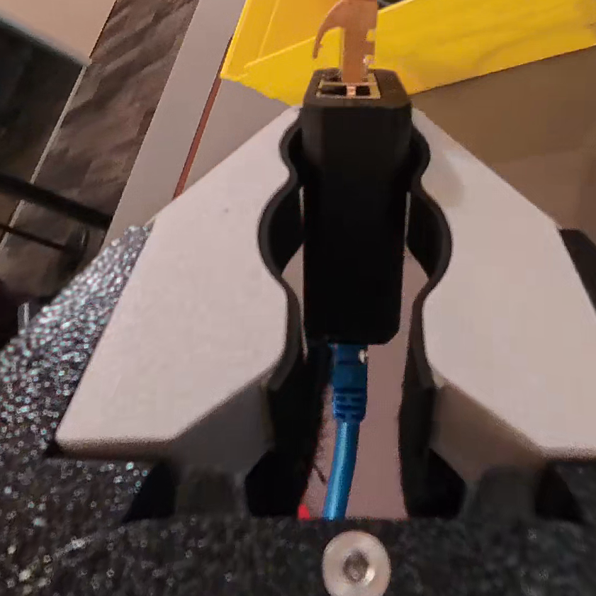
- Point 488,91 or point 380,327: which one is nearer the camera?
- Point 380,327
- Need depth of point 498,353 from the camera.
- 7.5 cm
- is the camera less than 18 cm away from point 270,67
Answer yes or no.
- No
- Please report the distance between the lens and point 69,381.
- 7.6 cm
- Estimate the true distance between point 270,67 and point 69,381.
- 38.4 cm
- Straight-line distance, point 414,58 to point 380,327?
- 31.4 cm
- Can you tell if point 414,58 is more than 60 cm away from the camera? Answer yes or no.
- No
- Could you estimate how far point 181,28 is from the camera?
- 289.6 cm
